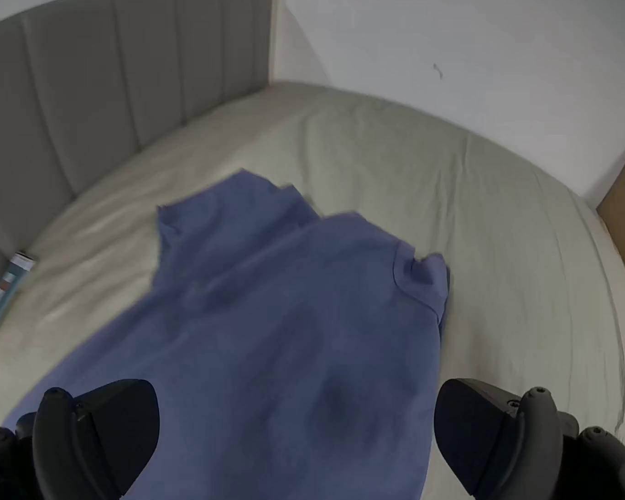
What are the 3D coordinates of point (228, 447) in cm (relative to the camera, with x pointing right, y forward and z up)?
(-5.9, 14.3, -14.2)

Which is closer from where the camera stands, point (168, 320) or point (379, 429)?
point (379, 429)

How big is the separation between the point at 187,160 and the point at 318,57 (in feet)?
2.295

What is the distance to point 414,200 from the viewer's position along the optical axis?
1.203ft

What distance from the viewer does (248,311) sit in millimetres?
222

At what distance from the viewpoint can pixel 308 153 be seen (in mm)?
420

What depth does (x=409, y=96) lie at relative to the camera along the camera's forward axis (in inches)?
30.36

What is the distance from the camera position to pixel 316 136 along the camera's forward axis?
18.44 inches

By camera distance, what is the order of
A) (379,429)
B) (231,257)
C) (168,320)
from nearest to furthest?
(379,429)
(168,320)
(231,257)

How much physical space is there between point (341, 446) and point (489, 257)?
12.07 inches

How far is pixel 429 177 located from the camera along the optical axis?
0.423m

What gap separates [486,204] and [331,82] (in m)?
0.714

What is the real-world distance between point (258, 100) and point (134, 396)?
0.718m

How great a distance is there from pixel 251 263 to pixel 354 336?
0.407 ft

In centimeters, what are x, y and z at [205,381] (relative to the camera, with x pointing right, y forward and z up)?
(-8.3, 17.5, -10.3)

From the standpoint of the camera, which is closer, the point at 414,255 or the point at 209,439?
the point at 209,439

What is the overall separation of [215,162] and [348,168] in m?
0.212

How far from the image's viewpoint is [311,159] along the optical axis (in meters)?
0.405

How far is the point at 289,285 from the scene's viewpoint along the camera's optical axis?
0.804 feet

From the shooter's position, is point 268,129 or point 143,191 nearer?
point 143,191

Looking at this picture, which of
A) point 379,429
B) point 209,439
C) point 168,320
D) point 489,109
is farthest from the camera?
point 489,109

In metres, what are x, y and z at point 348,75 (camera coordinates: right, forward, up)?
(0.135, 0.783, 0.618)

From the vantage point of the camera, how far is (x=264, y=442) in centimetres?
15.0
